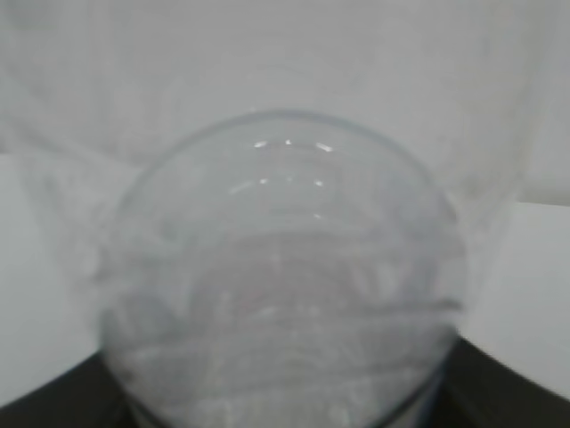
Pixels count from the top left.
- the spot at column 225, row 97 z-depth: 29 cm.
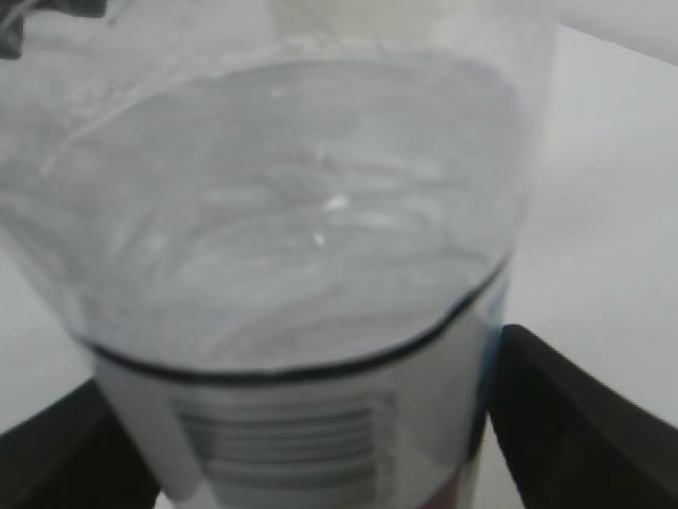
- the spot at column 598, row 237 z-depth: 24 cm.
